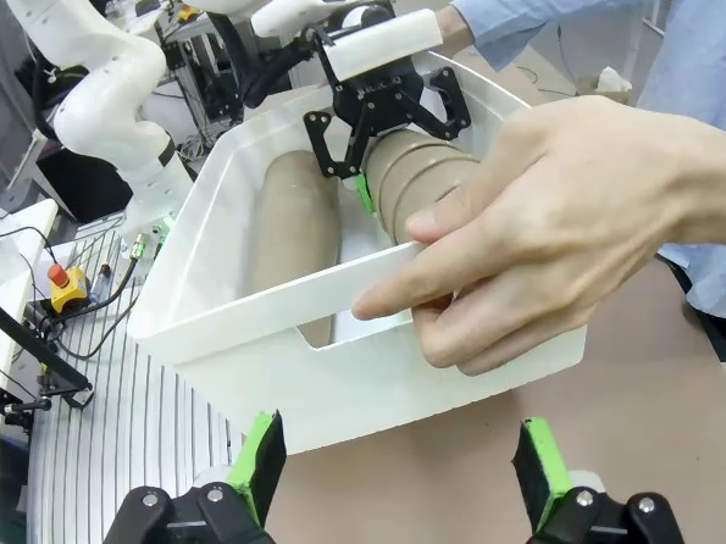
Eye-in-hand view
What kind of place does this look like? It looks like a robotics lab or workshop.
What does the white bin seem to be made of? It seems to be made of plastic.
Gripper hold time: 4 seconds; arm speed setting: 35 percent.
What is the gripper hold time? 4 seconds
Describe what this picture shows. A person's hands are at a white bin holding brown cylindrical objects, with a black robot gripper reaching into it and a white robot arm nearby.
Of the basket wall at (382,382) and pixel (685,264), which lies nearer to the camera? The basket wall at (382,382)
